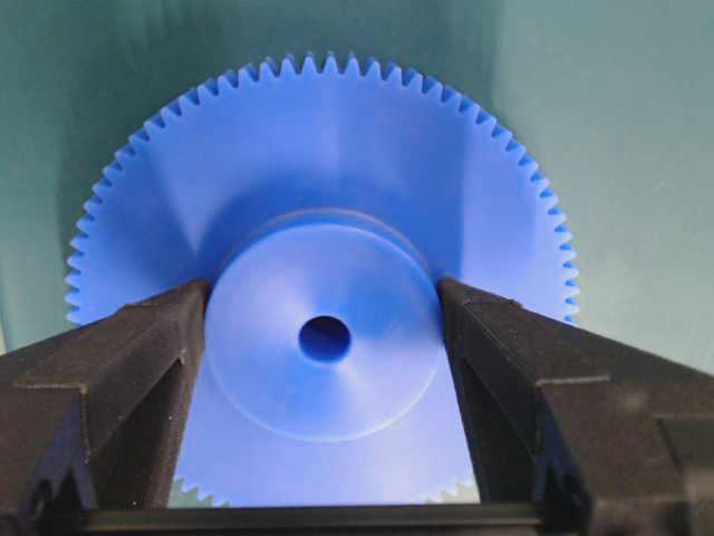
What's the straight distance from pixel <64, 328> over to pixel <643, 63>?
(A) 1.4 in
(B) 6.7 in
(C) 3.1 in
B
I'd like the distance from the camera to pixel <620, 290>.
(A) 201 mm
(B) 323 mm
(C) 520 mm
A
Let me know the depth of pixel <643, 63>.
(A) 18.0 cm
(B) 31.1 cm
A
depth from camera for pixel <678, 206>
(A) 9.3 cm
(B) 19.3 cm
B
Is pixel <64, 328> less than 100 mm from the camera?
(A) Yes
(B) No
B
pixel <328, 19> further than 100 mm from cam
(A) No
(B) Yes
B
